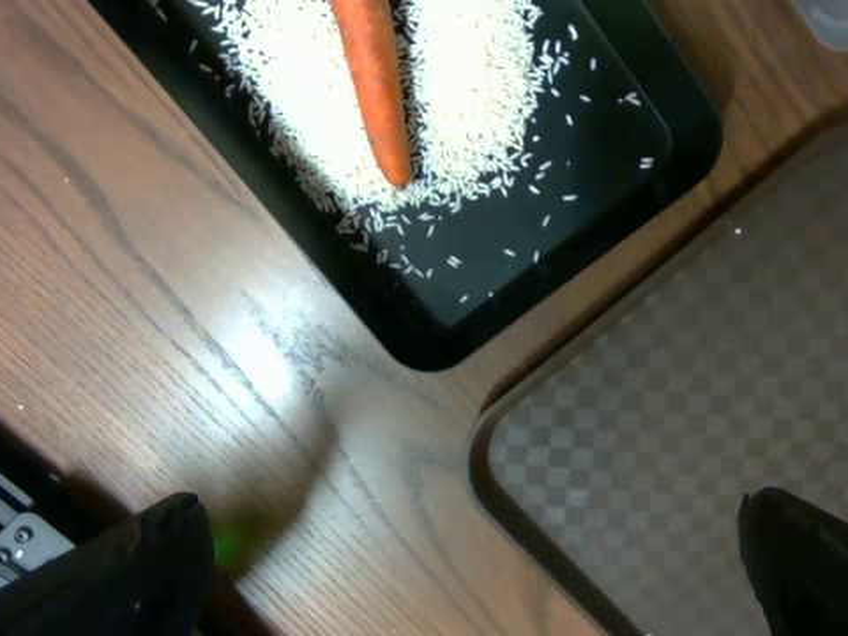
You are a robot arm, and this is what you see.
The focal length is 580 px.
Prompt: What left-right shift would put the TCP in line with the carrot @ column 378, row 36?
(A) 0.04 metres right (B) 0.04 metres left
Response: B

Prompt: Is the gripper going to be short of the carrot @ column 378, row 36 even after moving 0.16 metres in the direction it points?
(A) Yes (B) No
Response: A

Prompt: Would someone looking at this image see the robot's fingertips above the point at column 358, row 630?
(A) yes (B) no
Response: A

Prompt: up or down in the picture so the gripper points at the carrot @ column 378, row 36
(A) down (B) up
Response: B

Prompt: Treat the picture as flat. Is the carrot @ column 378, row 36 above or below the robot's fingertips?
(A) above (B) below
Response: A

